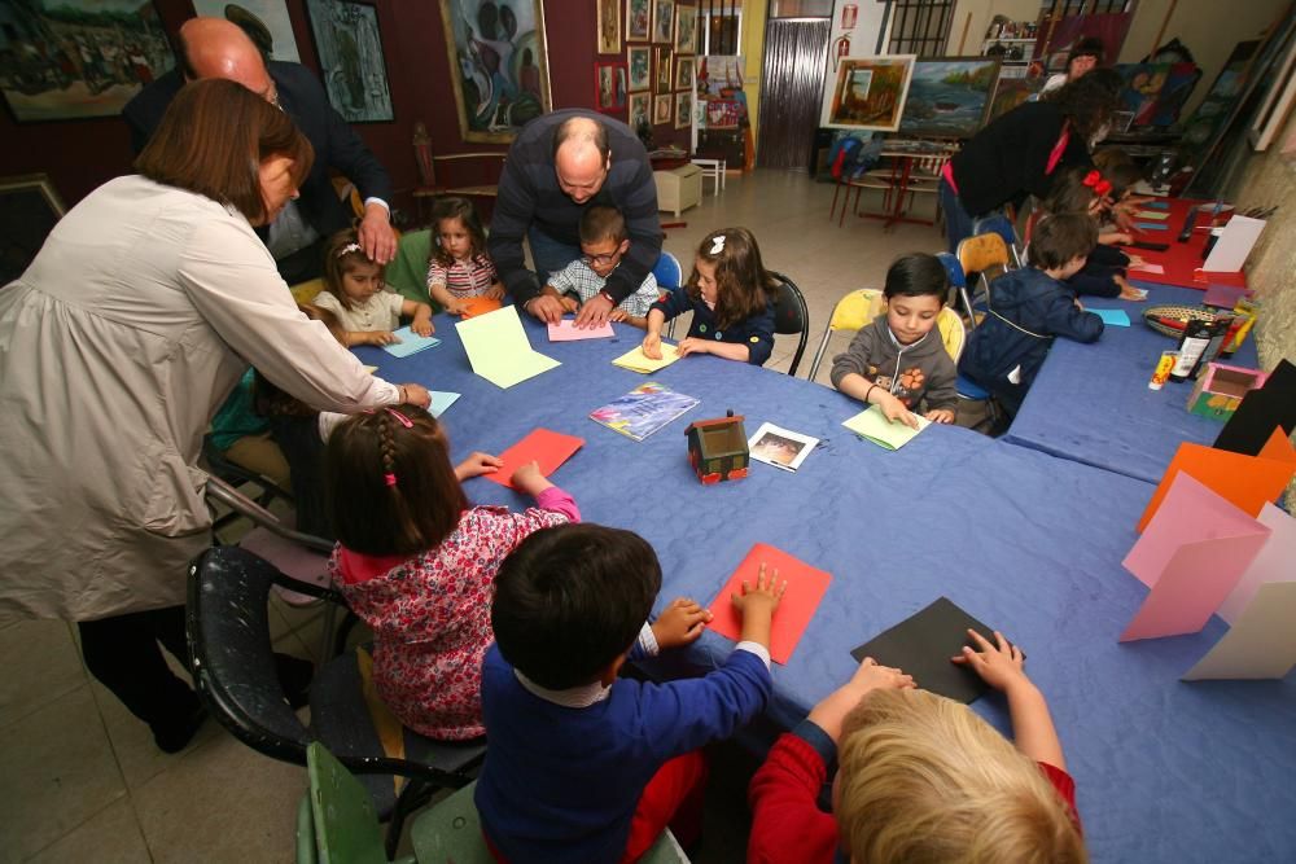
How about the small cardboard box located at x=1222, y=390, does it exceed 0.07 meters across? Answer: yes
How about the colored construction paper located at x=1190, y=560, does it exceed 0.09 meters across? Answer: yes
The man in dark suit or the colored construction paper located at x=1190, y=560: which one is nearer the camera? Answer: colored construction paper
I want the one farther from the camera, the dark blazer or the small cardboard box located at x=1222, y=390. Answer: dark blazer
